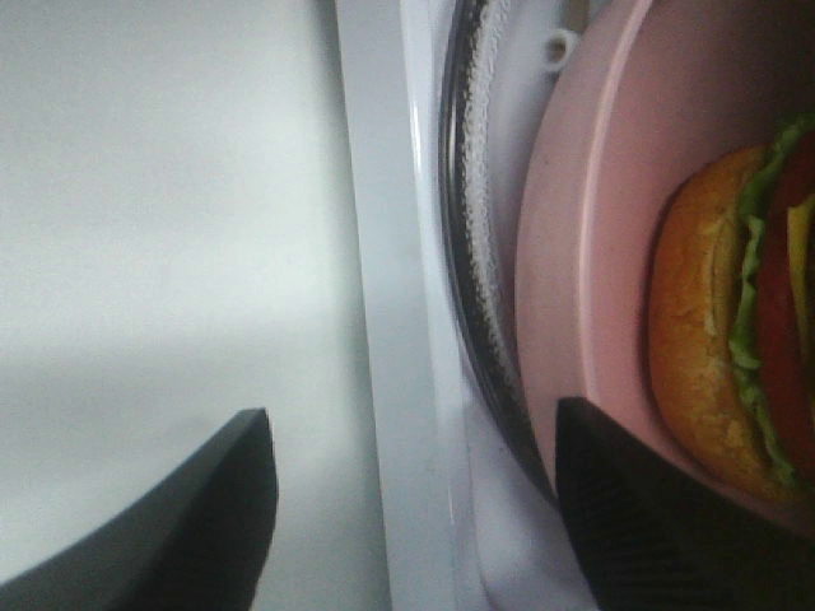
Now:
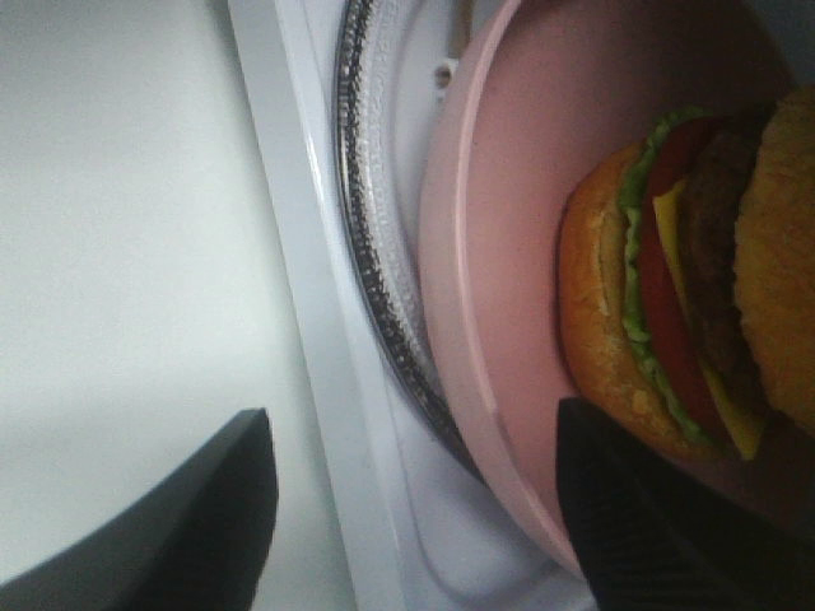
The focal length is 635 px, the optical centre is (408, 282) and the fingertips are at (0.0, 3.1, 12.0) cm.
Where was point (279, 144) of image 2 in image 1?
[372, 109]
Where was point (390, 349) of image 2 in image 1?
[474, 341]
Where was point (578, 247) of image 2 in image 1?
[685, 255]
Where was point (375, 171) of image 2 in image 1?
[478, 142]
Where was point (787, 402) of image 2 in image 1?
out of view
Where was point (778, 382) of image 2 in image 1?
out of view
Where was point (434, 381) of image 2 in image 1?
[513, 385]
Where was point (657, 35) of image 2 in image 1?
[777, 32]
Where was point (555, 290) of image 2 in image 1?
[645, 300]
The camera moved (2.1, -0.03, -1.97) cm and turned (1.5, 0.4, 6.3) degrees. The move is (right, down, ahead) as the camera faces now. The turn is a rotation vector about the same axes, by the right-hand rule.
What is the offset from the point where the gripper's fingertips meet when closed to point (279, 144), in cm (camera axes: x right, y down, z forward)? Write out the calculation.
In image 1: (372, 109)
Lens distortion: small
Corrected for the turn = (372, 109) rotated by (-1.5, -0.4, -6.3) degrees = (350, 132)
Parallax in x = 350 - 279 = 71 px
Pixels from centre = 350 - 408 = -58 px
Depth = (focal length * move right - pixels from centre * move ahead) / parallax = (635 * 2.1 - (-58) * (-1.97)) / 71 = (1333.5 - 114.26) / 71 = 1219.24 / 71 = 17.2 cm
Right of the camera = (x - centre x) * depth / focal length = (279 - 408) * 17.2 / 635 = -3.5 cm
Down from the camera = (y - centre y) * depth / focal length = (144 - 282) * 17.2 / 635 = -3.7 cm
From the fingertips = (right, down, depth) - fingertips = (-3.5, -3.7, 17.2) - (0.0, 3.1, 12.0) = (-3.5, -6.8, 5.2) cm
Is that point where the fingertips would close? no
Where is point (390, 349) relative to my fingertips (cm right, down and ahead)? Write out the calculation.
In image 1: (474, 341)
Lens distortion: small
Corrected for the turn = (474, 341) rotated by (-1.5, -0.4, -6.3) degrees = (477, 350)
Parallax in x = 477 - 390 = 87 px
Pixels from centre = 477 - 408 = 69 px
Depth = (focal length * move right - pixels from centre * move ahead) / parallax = (635 * 2.1 - 69 * (-1.97)) / 87 = (1333.5 - (-135.93)) / 87 = 1469.43 / 87 = 16.9 cm
Right of the camera = (x - centre x) * depth / focal length = (390 - 408) * 16.9 / 635 = -0.5 cm
Down from the camera = (y - centre y) * depth / focal length = (349 - 282) * 16.9 / 635 = 1.8 cm
From the fingertips = (right, down, depth) - fingertips = (-0.5, 1.8, 16.9) - (0.0, 3.1, 12.0) = (-0.5, -1.3, 4.9) cm
Is that point where the fingertips would close? no
